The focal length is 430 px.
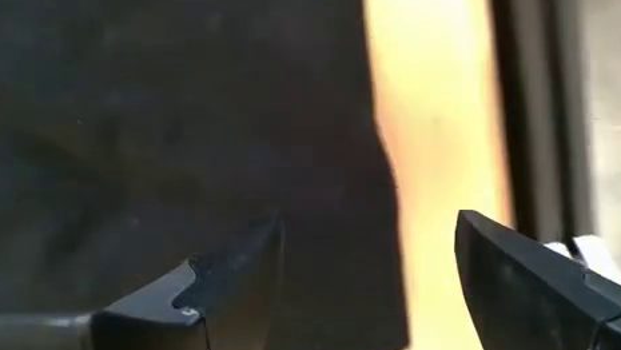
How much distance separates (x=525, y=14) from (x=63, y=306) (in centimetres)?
17.3

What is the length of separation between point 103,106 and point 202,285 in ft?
0.266

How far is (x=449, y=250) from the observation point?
0.149 meters

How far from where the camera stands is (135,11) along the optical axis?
0.399 ft

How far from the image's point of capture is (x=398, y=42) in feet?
0.431

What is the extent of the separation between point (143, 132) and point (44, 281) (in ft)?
0.183

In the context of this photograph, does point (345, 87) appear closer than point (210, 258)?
No

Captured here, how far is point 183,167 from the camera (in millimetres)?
131

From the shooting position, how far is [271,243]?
0.090 metres

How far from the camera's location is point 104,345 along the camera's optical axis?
0.121 ft

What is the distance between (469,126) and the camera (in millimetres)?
142

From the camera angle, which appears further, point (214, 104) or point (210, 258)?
point (214, 104)

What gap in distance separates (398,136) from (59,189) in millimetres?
105

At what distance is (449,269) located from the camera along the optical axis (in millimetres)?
151

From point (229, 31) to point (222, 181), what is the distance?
45 millimetres

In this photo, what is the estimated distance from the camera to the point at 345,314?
0.474ft

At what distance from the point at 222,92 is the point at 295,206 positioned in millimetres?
41

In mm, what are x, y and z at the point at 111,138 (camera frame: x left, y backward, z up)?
(58, -127, 11)

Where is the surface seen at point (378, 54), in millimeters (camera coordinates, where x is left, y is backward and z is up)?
(-21, -131, 37)

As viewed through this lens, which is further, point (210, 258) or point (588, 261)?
point (588, 261)

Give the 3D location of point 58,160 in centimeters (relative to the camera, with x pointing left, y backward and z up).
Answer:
(7.5, -12.9, 0.4)
